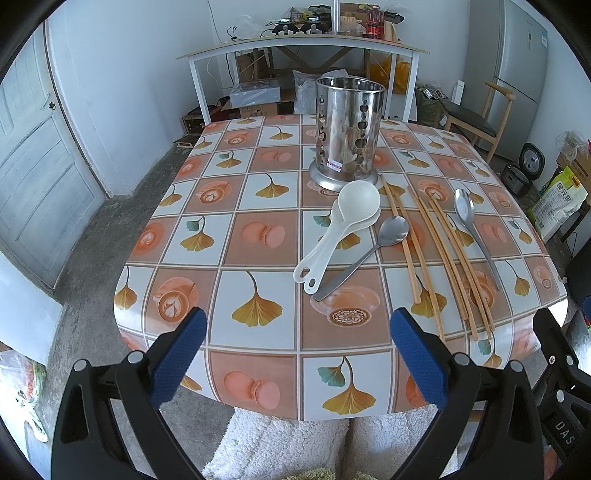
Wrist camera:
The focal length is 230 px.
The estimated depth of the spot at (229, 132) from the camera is 50 cm.
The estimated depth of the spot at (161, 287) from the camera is 25 cm.
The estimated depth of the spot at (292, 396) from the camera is 20 cm.
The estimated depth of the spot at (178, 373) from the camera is 7 cm.
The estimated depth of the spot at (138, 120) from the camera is 110 cm.
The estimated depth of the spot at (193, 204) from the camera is 35 cm.
